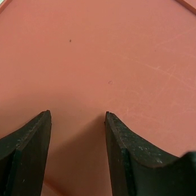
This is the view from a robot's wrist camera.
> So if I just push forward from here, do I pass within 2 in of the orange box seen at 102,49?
Yep
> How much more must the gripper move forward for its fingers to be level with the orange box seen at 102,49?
Something like 4.2 cm.
